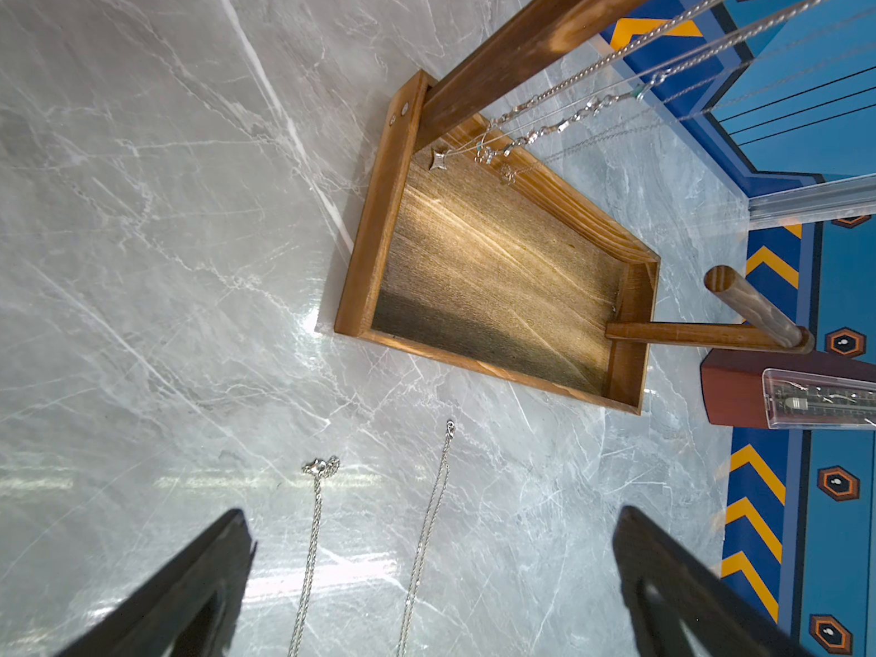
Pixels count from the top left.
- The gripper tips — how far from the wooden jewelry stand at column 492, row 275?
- 21.9 cm
